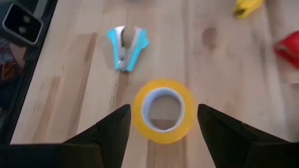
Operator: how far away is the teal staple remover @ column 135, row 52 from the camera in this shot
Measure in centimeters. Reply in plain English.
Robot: Roughly 18.7 centimetres.
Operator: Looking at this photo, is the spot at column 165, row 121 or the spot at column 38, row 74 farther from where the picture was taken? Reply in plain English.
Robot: It's the spot at column 38, row 74.
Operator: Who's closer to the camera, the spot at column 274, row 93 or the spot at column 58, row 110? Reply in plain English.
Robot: Looks like the spot at column 274, row 93.
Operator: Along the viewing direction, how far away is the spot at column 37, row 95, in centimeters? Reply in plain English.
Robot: Approximately 21.5 centimetres.
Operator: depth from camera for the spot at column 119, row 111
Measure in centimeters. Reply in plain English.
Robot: Roughly 9.1 centimetres from the viewpoint.
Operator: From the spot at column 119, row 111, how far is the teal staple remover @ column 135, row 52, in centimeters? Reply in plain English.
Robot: I get 11.1 centimetres.
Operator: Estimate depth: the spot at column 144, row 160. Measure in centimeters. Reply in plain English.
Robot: 15.8 centimetres, roughly.
